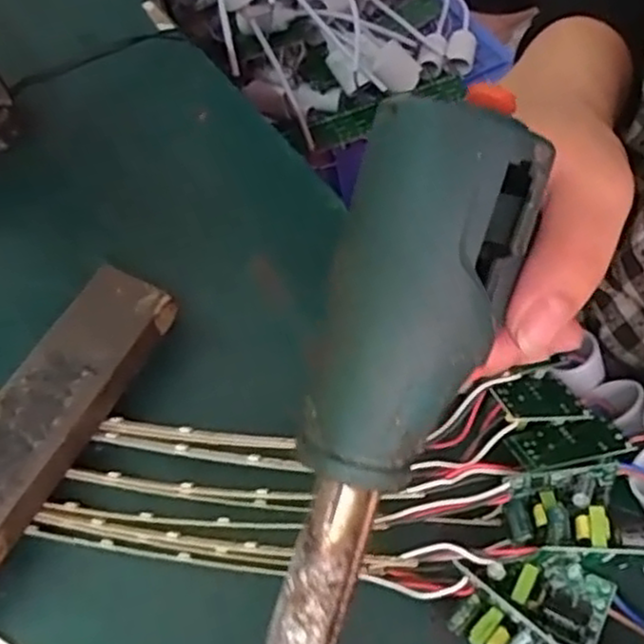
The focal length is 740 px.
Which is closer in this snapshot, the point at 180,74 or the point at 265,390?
the point at 265,390

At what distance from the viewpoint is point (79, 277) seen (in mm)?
307

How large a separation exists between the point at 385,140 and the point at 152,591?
157mm

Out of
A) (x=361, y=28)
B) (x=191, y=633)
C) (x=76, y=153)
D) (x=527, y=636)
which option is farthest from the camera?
(x=361, y=28)

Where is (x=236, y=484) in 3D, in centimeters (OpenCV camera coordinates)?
(-2.6, 5.1, 24.4)

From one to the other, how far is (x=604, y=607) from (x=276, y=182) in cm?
20.2

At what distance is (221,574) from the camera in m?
0.235

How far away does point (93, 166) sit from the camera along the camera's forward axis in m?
0.327

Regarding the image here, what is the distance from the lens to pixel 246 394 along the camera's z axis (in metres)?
0.271

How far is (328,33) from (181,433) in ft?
1.839

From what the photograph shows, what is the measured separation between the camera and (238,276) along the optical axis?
29.5 centimetres

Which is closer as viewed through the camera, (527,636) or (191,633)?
(527,636)

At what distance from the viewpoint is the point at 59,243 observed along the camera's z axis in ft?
1.031

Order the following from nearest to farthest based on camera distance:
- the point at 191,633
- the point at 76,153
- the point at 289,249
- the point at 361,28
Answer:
the point at 191,633
the point at 289,249
the point at 76,153
the point at 361,28

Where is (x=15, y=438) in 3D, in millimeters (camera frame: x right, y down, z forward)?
(-93, 35, 245)

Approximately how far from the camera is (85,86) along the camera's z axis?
340 millimetres

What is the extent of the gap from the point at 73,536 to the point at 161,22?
0.252 m

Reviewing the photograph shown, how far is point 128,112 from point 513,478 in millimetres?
235

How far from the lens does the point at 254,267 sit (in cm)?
29.6

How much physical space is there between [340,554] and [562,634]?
0.088 meters

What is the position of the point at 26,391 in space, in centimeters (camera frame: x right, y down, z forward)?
(-9.3, 2.1, 25.2)

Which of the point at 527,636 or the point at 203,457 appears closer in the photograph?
the point at 527,636

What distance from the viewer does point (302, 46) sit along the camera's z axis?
72.3 centimetres
